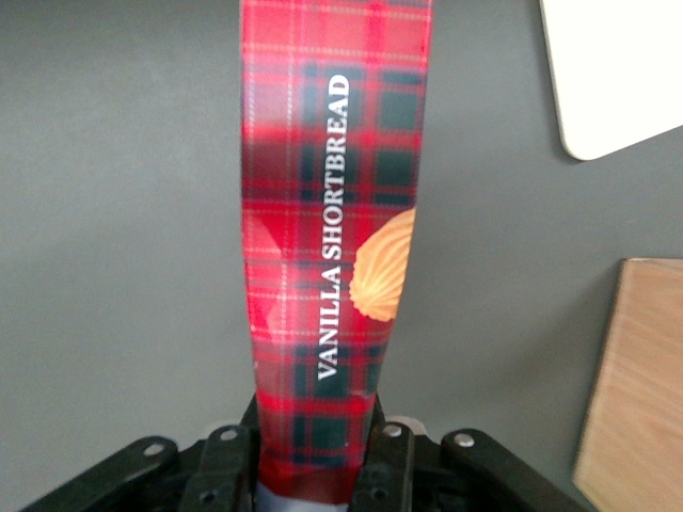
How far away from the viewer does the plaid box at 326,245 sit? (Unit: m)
about 0.095 m

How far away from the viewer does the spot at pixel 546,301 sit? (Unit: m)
about 0.534 m

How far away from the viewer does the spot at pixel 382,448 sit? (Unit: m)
about 0.107 m

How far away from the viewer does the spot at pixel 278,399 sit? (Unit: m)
about 0.102 m

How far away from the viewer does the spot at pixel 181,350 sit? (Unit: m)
about 0.461 m

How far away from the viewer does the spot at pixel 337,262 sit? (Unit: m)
about 0.096 m

